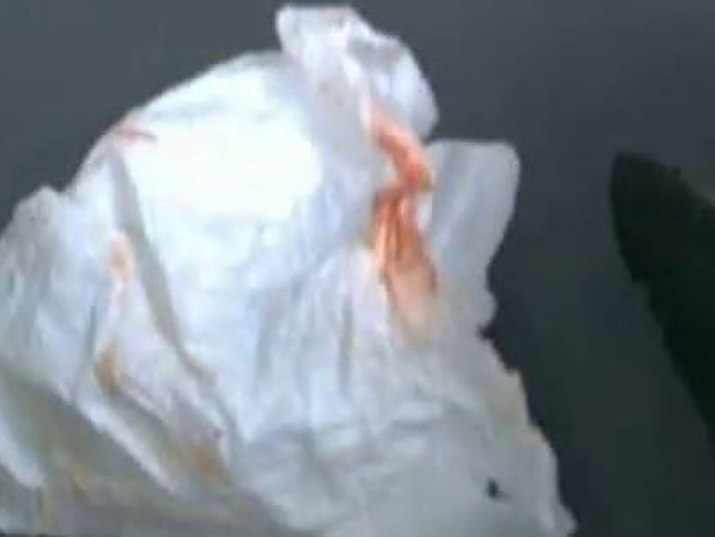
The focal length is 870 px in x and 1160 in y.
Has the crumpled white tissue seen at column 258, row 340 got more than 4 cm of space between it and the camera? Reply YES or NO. YES
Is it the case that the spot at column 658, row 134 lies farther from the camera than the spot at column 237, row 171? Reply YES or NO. YES
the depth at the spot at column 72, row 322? 9.8 cm
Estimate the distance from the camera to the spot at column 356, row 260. 9.3 cm
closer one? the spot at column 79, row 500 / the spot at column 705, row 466 the spot at column 79, row 500
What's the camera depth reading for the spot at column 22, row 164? 14.6 cm
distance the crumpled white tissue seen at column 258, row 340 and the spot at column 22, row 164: 7.5 cm
